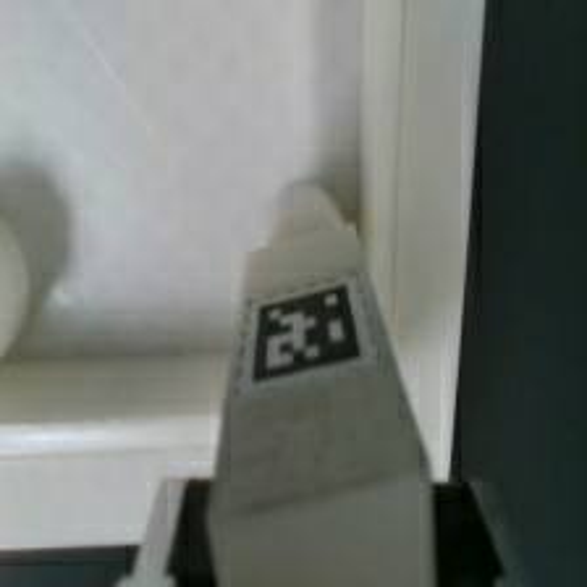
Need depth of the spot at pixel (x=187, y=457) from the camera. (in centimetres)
13.5 centimetres

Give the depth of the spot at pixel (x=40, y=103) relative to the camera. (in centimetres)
13.5 centimetres

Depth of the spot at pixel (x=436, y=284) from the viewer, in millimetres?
123 millimetres

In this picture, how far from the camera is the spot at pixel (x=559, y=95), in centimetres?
14.0 centimetres

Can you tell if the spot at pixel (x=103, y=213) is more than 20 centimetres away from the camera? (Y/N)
N

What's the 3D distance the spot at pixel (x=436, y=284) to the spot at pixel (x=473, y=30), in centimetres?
4.0 centimetres

